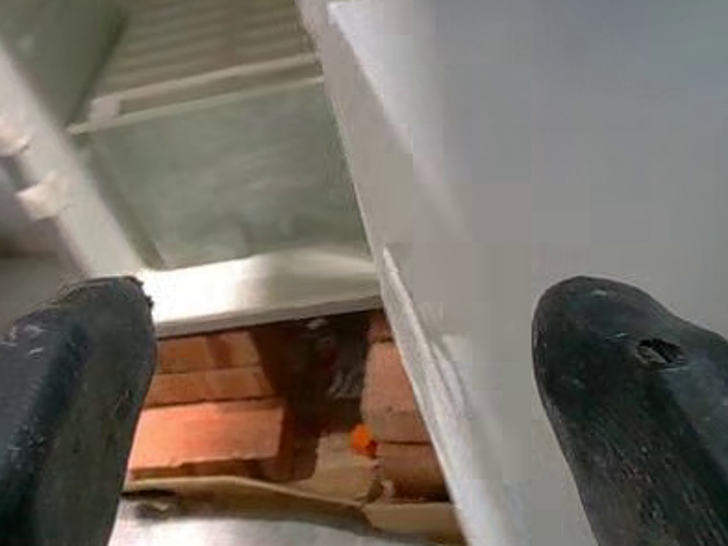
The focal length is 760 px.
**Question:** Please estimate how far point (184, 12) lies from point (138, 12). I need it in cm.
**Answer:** About 7.6 cm.

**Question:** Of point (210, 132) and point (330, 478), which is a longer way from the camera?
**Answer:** Point (330, 478).

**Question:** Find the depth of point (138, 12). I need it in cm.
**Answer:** About 91.7 cm.

